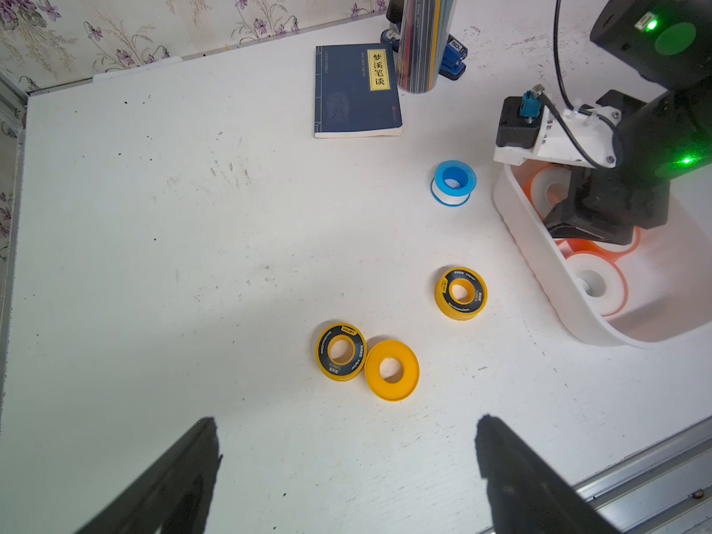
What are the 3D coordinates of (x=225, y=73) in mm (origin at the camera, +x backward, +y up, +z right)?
(-493, 301, -215)

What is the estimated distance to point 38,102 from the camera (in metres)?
0.470

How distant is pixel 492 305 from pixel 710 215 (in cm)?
33.0

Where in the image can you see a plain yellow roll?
(391, 370)

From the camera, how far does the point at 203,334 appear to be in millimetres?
338

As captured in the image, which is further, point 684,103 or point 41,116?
point 41,116

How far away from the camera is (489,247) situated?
37.4cm

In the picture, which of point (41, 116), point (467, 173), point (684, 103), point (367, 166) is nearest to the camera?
point (684, 103)

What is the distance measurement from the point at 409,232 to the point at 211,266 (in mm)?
249

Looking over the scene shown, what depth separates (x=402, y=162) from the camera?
423mm

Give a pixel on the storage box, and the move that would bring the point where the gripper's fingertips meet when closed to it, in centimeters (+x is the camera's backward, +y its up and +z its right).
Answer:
(536,259), offset (-24.6, 5.8, 20.5)

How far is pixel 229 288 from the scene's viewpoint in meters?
0.357

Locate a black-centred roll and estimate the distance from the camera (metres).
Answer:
[341, 351], 0.325 metres

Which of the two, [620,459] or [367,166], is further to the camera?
[367,166]

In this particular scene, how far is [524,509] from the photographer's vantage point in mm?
72

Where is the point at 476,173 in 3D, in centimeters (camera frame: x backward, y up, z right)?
(-41.5, 12.2, 16.8)

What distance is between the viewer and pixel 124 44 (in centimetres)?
49.6

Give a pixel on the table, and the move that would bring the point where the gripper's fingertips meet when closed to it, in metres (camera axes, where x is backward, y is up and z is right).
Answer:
(165, 232), offset (-0.290, 0.092, -0.245)

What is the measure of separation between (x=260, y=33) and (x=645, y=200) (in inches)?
24.60

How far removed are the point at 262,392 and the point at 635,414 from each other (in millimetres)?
385

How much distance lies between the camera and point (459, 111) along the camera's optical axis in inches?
18.07
